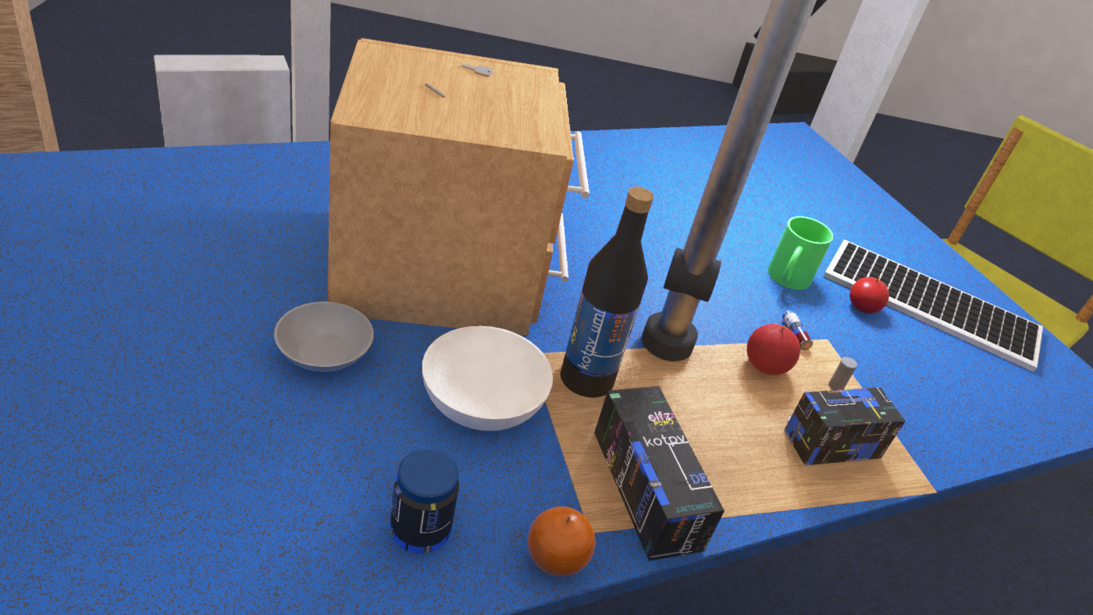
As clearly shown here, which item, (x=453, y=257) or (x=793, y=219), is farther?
(x=793, y=219)

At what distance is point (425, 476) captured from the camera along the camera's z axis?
2.822 feet

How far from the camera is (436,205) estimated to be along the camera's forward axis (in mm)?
1060

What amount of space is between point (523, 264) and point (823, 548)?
1.342m

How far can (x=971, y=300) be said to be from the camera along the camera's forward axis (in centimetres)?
146.2

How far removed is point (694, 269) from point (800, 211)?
1.938 feet

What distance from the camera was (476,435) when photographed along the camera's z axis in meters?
1.048

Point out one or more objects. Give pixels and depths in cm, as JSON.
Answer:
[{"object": "cylinder", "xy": [842, 374], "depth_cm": 121.3}]

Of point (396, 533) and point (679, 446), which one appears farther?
point (679, 446)

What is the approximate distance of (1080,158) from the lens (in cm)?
208.7

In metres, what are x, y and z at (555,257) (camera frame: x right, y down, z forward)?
(0.015, -0.082, 1.366)

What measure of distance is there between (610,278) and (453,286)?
241mm

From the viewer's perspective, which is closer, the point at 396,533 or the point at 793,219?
the point at 396,533

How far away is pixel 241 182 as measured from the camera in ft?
4.496

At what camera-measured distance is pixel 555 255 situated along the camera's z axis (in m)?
1.370

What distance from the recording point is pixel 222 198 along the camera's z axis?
1327 mm

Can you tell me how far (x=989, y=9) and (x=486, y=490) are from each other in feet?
12.786

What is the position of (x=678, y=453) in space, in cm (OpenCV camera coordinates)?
(15.3, 16.9, 97.6)
